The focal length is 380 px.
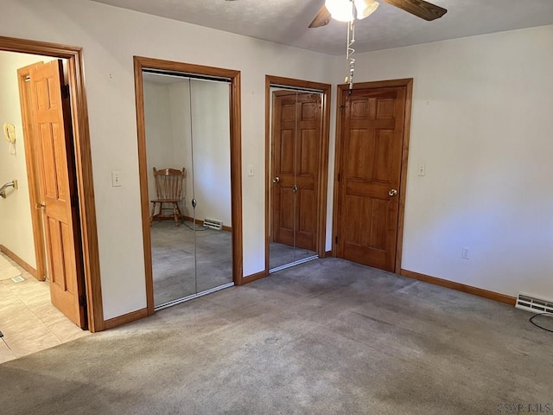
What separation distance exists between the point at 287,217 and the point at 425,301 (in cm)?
184

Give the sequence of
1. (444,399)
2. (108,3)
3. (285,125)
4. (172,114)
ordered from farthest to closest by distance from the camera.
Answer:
(285,125) > (172,114) > (108,3) > (444,399)

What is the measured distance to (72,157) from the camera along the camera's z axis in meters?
2.82

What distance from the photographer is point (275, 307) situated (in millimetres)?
3465

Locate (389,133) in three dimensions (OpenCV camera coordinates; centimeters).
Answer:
(127, -83, 425)

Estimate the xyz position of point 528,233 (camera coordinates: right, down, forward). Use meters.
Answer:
(2.29, 0.23, 3.44)

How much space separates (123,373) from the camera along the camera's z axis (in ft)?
8.14

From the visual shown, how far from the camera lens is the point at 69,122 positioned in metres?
2.77

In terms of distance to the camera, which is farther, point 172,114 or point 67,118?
point 172,114

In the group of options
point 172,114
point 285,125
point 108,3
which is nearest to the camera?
point 108,3

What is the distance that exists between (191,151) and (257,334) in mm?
1719

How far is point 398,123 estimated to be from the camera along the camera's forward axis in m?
4.15

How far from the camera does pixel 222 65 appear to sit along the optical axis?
3.48 m

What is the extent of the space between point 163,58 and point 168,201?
1.21 meters

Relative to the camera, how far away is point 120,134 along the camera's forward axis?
114 inches

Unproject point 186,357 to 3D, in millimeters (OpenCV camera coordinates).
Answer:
(-634, 1053, 2654)

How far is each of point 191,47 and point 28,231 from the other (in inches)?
107

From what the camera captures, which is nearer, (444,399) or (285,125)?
(444,399)

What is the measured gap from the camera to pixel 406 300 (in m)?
3.65

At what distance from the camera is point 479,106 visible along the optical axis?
3590mm

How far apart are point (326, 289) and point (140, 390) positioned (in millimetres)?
2095

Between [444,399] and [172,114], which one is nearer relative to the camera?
[444,399]

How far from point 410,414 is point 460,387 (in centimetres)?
46
